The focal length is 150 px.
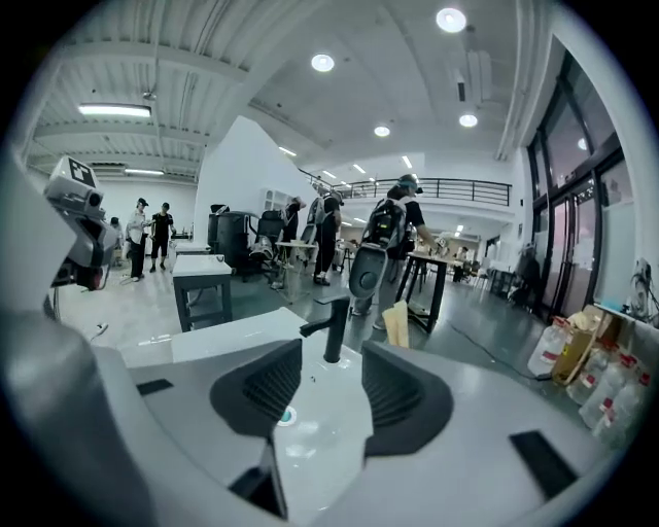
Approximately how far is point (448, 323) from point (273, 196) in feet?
14.935

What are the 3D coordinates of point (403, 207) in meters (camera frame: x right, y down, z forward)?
(0.577, -0.467, 1.167)

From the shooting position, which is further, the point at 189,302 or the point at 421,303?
the point at 421,303

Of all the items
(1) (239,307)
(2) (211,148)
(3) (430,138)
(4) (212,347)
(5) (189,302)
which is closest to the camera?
(4) (212,347)

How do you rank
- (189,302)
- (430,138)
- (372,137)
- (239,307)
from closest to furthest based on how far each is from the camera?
(189,302)
(239,307)
(430,138)
(372,137)

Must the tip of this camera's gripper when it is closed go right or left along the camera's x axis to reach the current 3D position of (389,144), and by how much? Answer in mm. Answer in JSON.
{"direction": "right", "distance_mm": 2448}

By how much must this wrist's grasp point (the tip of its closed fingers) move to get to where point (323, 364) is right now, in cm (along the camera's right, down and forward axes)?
(-1.6, 20.3, 24.8)

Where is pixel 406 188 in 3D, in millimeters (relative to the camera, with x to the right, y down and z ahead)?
(690, -710, 1296)

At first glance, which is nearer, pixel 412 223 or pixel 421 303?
pixel 412 223

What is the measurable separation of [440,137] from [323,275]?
6516 mm

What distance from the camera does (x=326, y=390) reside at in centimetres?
28.2

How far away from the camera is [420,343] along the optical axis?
3.996 feet

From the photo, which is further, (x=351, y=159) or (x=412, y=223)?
(x=351, y=159)

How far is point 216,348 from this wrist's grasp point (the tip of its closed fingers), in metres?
0.421

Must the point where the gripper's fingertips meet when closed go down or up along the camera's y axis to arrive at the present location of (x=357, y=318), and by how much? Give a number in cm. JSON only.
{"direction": "down", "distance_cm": 55.8}

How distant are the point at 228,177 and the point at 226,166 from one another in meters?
0.239

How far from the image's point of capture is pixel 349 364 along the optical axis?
1.180 ft

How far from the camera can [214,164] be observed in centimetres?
220.3

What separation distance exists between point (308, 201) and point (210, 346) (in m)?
5.269

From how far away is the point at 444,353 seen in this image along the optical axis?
1061mm

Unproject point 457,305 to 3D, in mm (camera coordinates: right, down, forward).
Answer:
(2236, 734, 2291)

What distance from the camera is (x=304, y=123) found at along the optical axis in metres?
5.457

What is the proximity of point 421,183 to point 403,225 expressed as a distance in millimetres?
5910

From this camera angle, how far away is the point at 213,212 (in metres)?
2.422

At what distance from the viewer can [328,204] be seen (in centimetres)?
247.0

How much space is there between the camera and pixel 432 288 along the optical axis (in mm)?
3272

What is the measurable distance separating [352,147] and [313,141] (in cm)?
205.8
